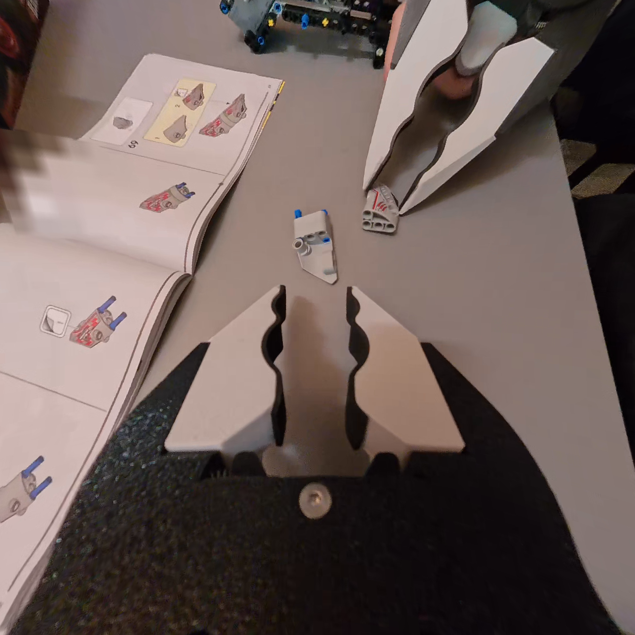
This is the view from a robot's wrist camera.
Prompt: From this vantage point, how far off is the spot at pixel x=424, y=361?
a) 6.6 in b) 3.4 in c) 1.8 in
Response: b

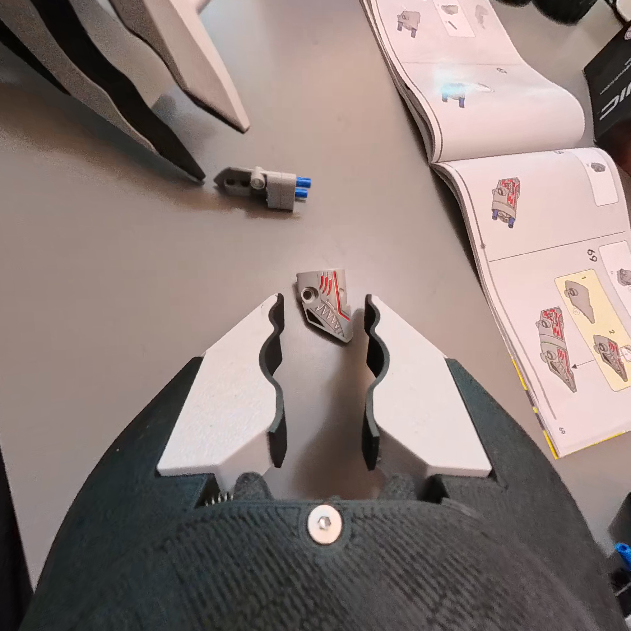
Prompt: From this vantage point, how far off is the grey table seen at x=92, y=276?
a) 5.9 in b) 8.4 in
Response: a

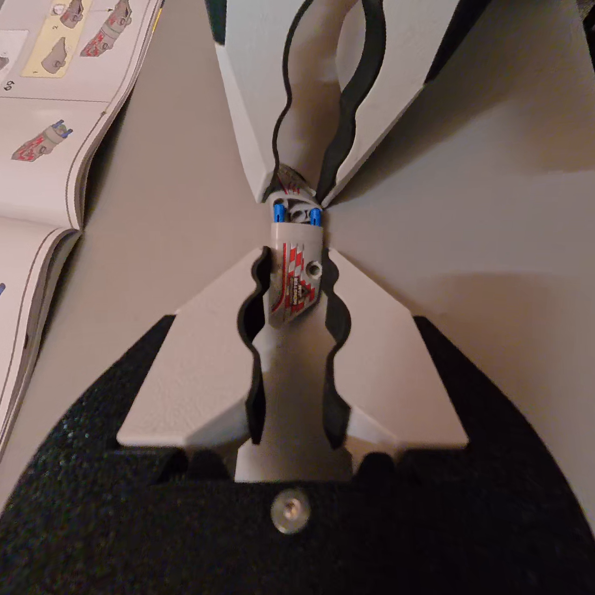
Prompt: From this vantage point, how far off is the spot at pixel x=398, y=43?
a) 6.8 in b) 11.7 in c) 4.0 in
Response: c

